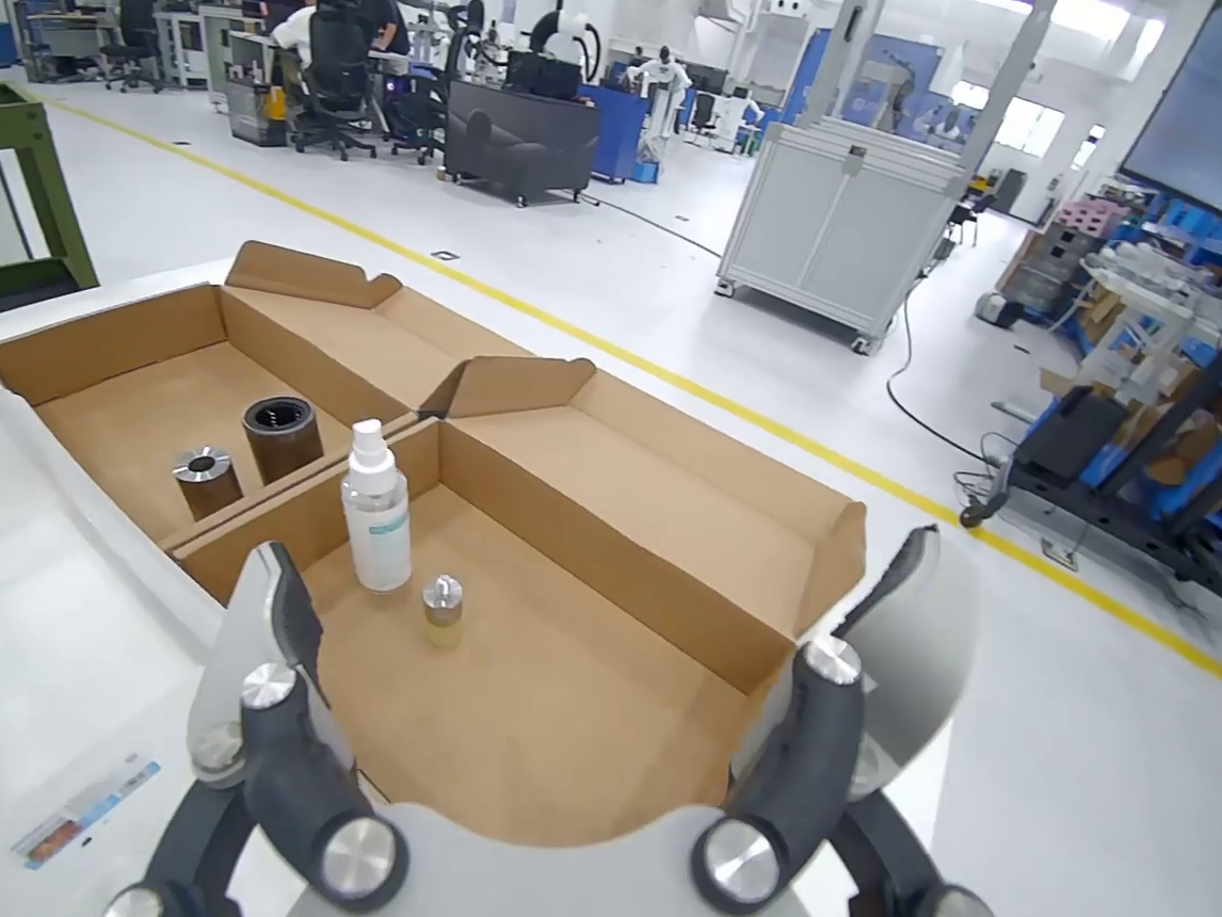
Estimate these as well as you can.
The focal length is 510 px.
Depth of the dark cylinder @ [282, 436] from the viewer? Measure in cm. Digits only. -> 37.7
I'd like to know the width of the small spray bottle. Measure in cm. Digits only. -> 3.9
Report the point-to-point distance between the small spray bottle @ [378, 523] and the dark cylinder @ [282, 436]. Measure in cm. Digits only. -> 12.6
At what distance from the camera does the shorter metal-topped cylinder @ [204, 482] appear? Measure in cm. Digits only. -> 35.8
